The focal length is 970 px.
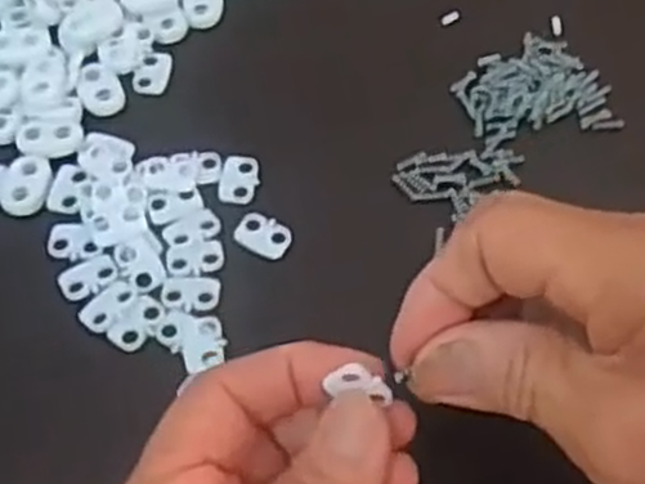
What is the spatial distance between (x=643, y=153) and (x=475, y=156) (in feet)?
0.216

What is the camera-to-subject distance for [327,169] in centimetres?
35.0

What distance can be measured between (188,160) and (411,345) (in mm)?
135

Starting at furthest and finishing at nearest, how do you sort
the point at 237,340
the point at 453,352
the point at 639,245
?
the point at 237,340
the point at 453,352
the point at 639,245

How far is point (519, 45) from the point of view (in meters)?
0.375

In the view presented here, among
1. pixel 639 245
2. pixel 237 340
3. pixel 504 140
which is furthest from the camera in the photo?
pixel 504 140

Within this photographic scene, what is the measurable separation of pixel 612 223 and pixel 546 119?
5.93 inches

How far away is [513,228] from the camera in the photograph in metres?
0.229

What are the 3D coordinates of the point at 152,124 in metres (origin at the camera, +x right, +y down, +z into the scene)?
(-0.062, -0.043, 0.359)

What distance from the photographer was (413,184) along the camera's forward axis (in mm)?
346

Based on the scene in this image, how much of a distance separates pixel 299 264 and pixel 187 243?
0.038m

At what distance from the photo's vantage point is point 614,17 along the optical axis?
1.267ft

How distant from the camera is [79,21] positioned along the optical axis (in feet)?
1.213

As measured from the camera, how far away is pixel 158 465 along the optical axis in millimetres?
235

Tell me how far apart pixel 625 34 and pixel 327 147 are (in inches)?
5.23

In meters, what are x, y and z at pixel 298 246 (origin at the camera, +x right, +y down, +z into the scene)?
(-0.008, 0.001, 0.335)

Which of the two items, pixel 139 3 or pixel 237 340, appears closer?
pixel 237 340

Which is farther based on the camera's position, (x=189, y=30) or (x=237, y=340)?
(x=189, y=30)

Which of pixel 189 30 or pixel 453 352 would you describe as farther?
pixel 189 30

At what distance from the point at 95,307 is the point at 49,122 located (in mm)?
75

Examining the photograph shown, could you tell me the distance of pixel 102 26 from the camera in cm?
37.1

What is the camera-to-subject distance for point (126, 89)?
36.4 centimetres

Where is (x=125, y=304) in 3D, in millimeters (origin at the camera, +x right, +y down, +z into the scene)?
(-63, 20, 322)
